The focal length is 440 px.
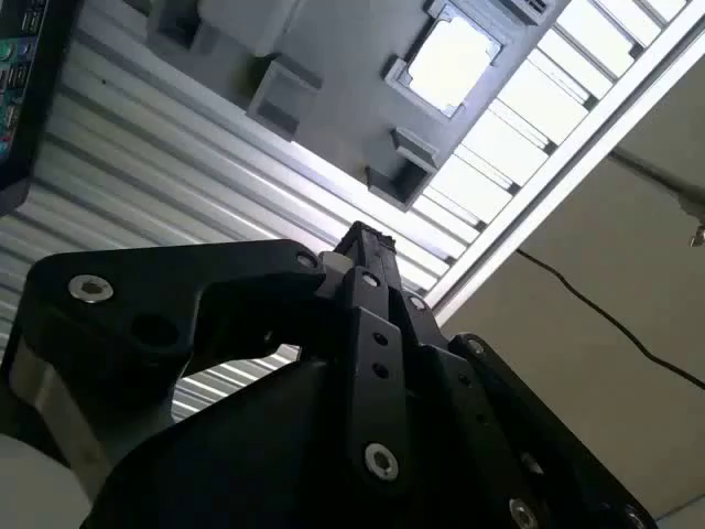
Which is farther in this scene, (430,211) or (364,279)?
(430,211)

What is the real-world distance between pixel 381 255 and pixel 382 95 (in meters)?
0.193

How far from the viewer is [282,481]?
6.0 centimetres

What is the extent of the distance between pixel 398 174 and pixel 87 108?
0.229 meters

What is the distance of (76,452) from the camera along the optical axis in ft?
0.212

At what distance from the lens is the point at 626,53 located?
29.6cm

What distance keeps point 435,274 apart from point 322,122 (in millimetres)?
165

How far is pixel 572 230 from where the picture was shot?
1.228 m

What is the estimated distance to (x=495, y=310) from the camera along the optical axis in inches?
55.42

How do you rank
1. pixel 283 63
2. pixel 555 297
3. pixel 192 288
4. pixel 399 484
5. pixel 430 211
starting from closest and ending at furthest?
1. pixel 399 484
2. pixel 192 288
3. pixel 283 63
4. pixel 430 211
5. pixel 555 297

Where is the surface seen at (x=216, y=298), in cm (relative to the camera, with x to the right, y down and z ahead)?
(-2.8, 0.7, 8.9)

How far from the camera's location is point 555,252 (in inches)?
50.03

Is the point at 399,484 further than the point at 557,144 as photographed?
No

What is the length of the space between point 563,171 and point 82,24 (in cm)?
35.7

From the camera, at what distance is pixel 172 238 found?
1.195 feet

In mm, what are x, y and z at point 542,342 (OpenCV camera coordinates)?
(649, 266, 1475)

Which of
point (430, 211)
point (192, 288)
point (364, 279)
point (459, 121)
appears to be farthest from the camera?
point (430, 211)

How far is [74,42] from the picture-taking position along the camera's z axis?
286 mm

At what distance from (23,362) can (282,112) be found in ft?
0.864

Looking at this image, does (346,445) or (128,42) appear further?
(128,42)

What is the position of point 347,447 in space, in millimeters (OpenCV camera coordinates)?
(-1, 26, 62)

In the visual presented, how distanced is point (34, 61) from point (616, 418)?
2.018 meters

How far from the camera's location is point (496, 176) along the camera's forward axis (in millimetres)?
342
